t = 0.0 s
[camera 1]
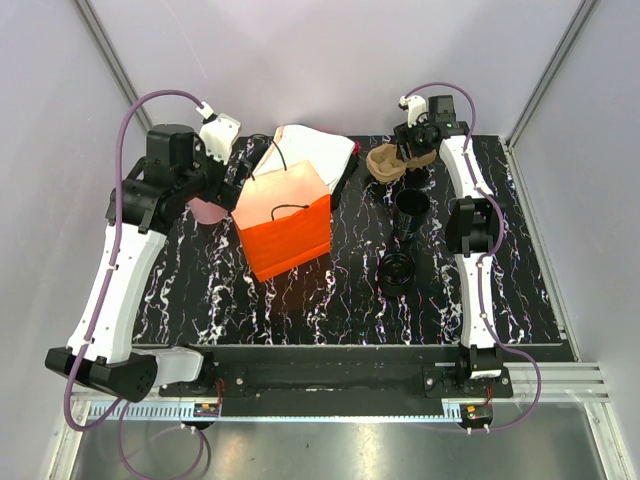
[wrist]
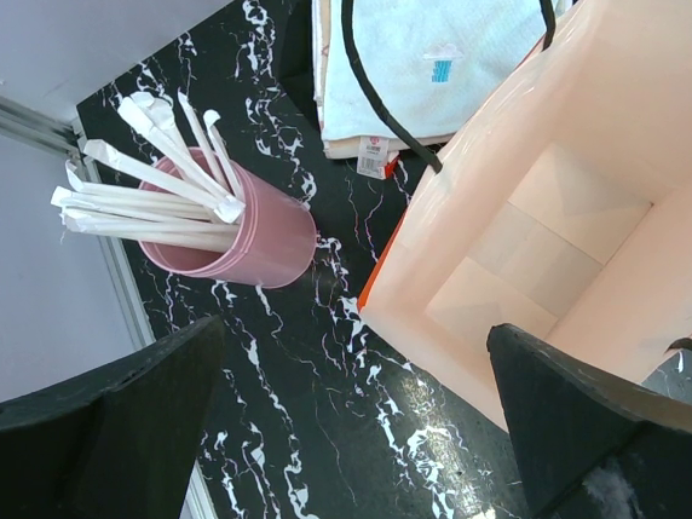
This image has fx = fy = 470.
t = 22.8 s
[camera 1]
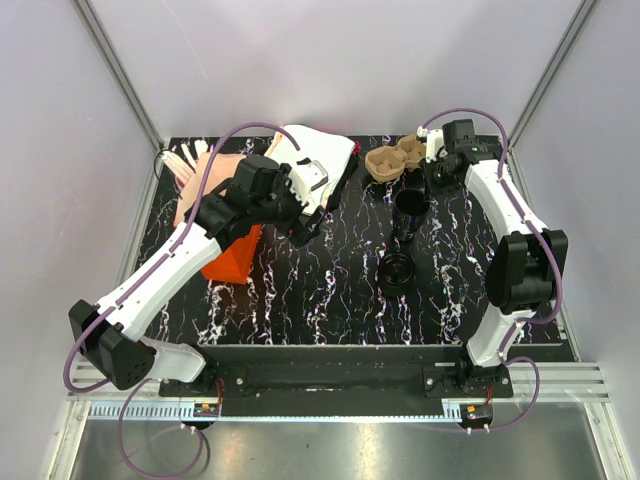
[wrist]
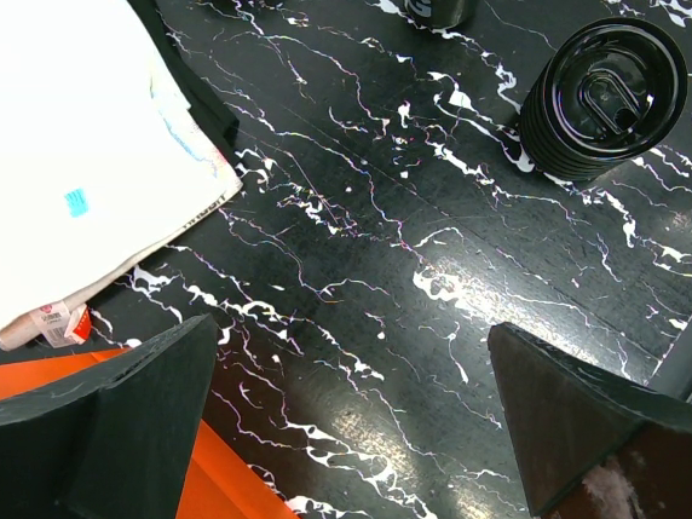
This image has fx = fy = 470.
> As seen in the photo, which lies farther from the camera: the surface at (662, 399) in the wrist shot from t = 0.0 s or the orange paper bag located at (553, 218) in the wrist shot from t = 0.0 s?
That's the orange paper bag located at (553, 218) in the wrist shot from t = 0.0 s.
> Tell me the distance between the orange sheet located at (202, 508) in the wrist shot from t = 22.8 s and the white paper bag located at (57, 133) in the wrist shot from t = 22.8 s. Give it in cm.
roughly 31.1 centimetres
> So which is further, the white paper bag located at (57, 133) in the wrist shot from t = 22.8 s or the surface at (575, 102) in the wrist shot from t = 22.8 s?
I'd go with the white paper bag located at (57, 133) in the wrist shot from t = 22.8 s.
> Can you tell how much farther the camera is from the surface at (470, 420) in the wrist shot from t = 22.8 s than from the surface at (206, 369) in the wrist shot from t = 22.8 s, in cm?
23.5 centimetres behind.
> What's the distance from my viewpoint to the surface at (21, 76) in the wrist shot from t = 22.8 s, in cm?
The surface at (21, 76) in the wrist shot from t = 22.8 s sits about 38.4 centimetres away.
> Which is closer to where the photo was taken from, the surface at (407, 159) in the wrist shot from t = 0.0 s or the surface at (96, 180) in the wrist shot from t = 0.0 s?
the surface at (407, 159) in the wrist shot from t = 0.0 s
